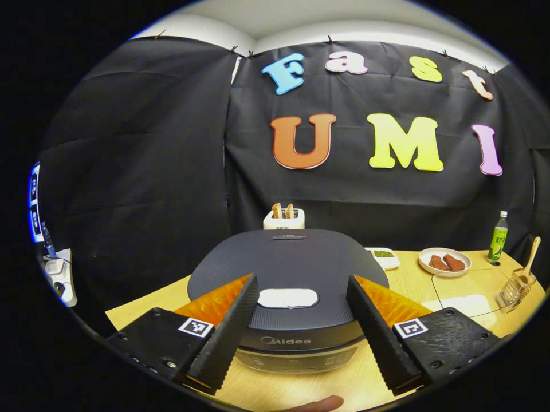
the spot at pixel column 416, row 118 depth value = 442 millimetres
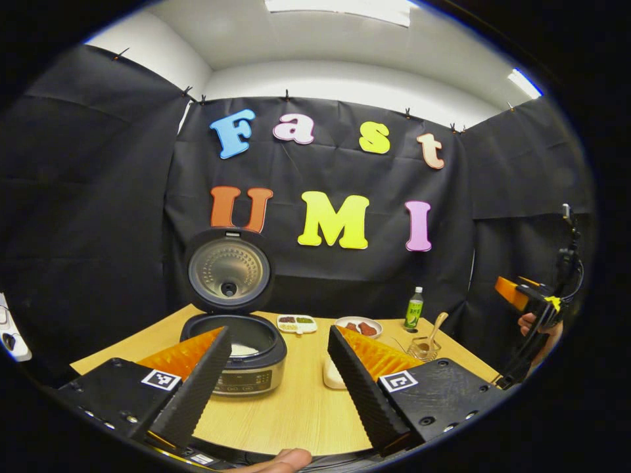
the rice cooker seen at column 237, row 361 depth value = 295 millimetres
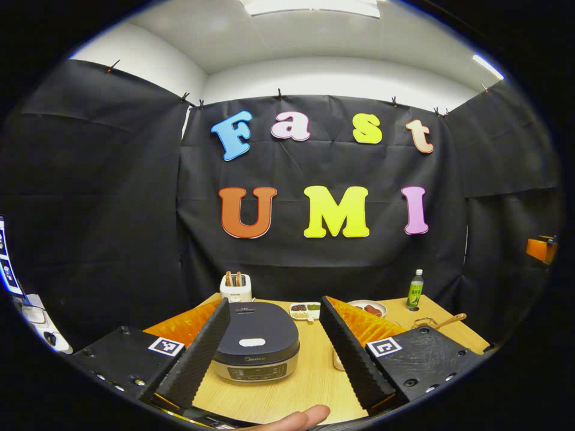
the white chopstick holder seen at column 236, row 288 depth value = 658 millimetres
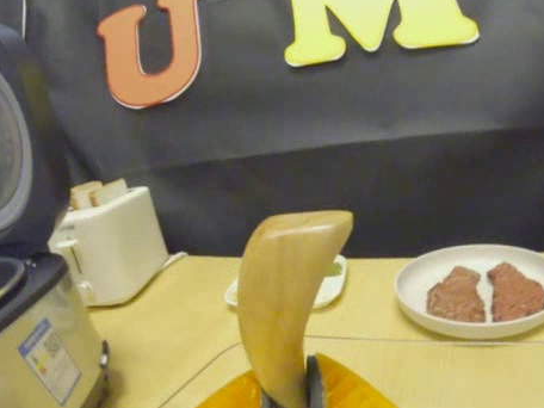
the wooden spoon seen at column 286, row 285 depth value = 96 millimetres
